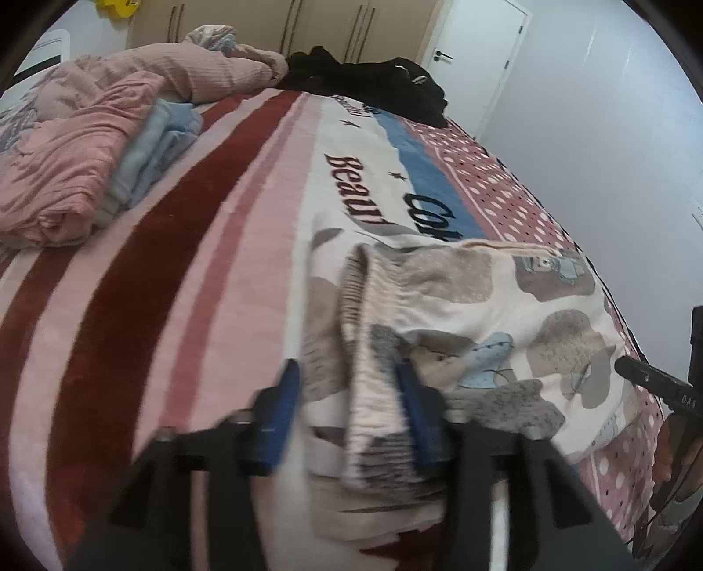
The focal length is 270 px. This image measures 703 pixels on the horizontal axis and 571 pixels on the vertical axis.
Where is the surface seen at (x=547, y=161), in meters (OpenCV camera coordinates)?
(1.482, -1.004, 1.421)

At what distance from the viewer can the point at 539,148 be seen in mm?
1479

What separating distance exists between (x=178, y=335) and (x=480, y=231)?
12.56 inches

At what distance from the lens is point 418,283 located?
0.153 m

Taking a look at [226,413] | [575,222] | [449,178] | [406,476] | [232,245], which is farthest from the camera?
[575,222]

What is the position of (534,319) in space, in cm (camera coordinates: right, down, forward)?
(12.3, 1.6, 14.8)

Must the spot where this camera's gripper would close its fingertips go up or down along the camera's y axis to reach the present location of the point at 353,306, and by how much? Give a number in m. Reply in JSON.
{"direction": "up", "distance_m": 0.029}

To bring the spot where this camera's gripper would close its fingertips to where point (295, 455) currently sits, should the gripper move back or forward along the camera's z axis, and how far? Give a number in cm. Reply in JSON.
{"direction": "back", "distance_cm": 2.1}

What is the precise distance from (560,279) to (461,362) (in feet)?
0.417

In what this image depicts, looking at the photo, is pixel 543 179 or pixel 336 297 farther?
pixel 543 179

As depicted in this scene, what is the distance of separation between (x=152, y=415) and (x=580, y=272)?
1.061 feet

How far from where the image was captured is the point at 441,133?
0.632 metres

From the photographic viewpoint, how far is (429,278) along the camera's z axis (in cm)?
15.4

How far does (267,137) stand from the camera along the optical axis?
1.149 ft

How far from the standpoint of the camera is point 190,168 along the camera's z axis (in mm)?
258

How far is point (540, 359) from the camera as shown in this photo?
0.468 ft

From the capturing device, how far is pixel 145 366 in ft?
0.371

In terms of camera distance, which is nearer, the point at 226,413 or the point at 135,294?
the point at 226,413

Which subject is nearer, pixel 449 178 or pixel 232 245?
pixel 232 245

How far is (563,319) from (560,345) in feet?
0.062

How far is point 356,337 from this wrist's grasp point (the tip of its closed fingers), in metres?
0.019

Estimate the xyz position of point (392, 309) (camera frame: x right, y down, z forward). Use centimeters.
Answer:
(2.2, 0.7, 13.9)

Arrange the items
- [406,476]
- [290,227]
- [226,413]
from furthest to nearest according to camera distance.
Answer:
[290,227] → [226,413] → [406,476]

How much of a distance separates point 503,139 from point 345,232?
2.605 metres

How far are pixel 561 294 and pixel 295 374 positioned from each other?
0.199 m

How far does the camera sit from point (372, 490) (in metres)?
0.078

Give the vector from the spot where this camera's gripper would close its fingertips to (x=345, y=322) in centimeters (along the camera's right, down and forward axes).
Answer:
(-0.2, -2.2, 0.3)
